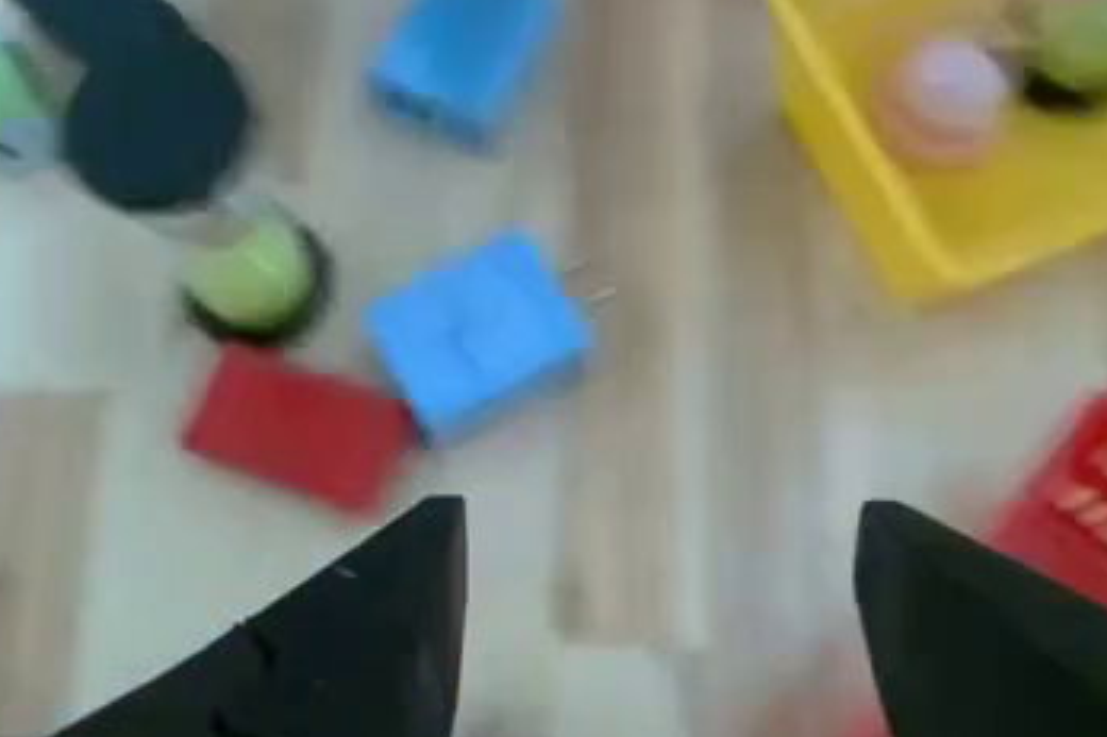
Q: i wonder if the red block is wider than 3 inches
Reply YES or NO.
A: NO.
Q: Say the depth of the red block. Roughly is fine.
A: 12 inches.
